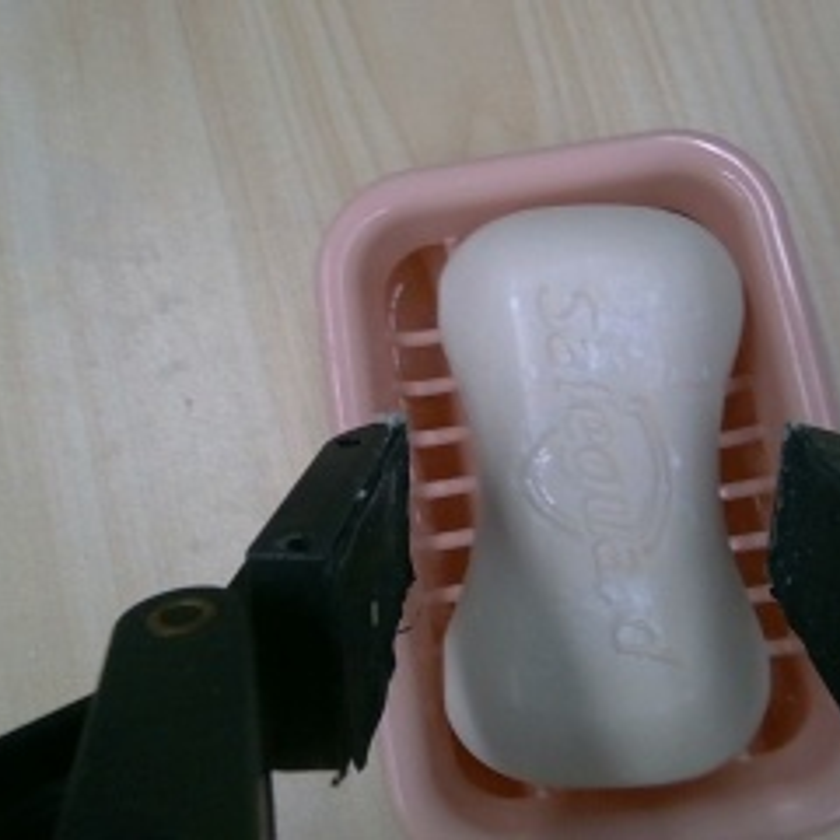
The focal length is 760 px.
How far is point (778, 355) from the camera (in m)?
0.13
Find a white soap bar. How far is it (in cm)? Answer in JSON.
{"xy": [607, 673], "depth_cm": 10.9}
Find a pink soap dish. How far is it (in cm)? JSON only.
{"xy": [792, 782], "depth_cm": 12.2}
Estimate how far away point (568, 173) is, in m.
0.13
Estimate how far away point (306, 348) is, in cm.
16.5
